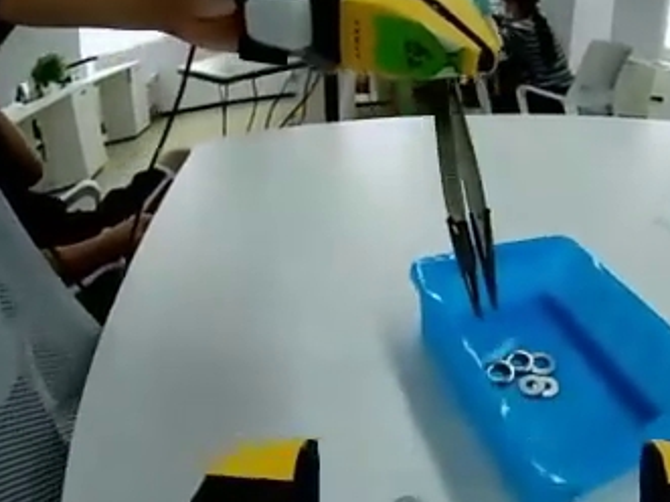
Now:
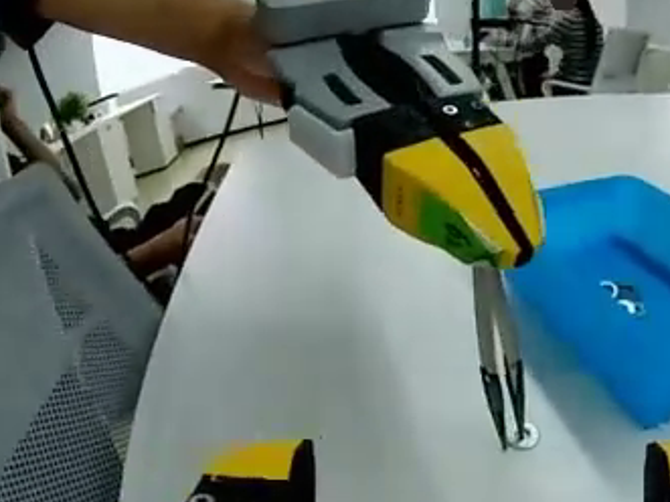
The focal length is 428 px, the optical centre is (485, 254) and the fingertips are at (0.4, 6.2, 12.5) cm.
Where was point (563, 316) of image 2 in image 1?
[473, 386]
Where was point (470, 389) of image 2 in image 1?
[373, 451]
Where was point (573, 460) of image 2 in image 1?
out of view
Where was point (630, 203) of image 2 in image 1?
[561, 268]
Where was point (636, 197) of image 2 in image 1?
[568, 263]
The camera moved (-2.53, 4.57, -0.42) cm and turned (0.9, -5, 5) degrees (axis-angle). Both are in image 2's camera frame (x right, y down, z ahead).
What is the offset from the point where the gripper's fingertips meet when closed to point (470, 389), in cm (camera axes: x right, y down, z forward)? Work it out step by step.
Match in image 1: (373, 451)
Lens distortion: too large to triangulate
Depth ~ 20.7 cm
Right of the camera ~ -0.7 cm
Down from the camera ~ 6.8 cm
Offset = (right, down, depth) - fingertips = (-0.7, 6.8, 20.7) - (0.4, 6.2, 12.5) = (-1.1, 0.6, 8.2) cm
Between the fingers? no
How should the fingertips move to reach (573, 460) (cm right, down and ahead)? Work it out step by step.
Match in image 1: out of view, so can't triangulate
Depth ~ 16.9 cm
Right of the camera ~ 3.9 cm
Down from the camera ~ 9.0 cm
Offset = (right, down, depth) - fingertips = (3.9, 9.0, 16.9) - (0.4, 6.2, 12.5) = (3.5, 2.8, 4.4) cm
Between the fingers? no
